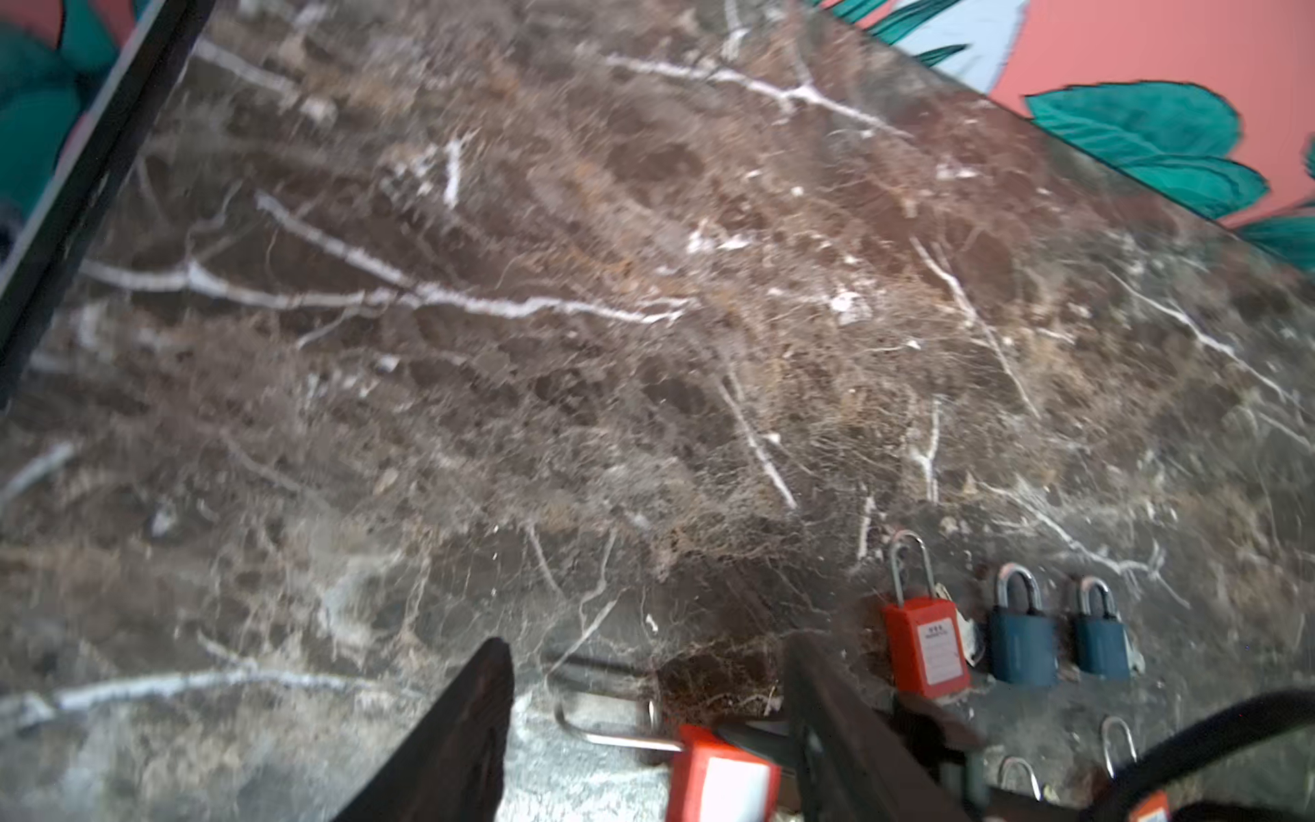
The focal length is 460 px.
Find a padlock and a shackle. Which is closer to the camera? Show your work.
Padlock: at (929, 666), depth ≈ 26.8 cm
Shackle: at (901, 538), depth ≈ 30.4 cm
Comparison: 26.8 < 30.4
Closer: padlock
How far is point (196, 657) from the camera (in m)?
0.187
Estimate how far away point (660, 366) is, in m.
0.276
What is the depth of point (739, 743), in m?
0.207
